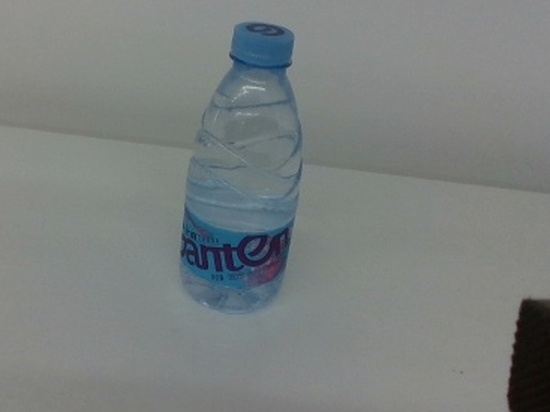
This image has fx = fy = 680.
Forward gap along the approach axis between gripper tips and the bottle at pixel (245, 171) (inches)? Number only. 9.0
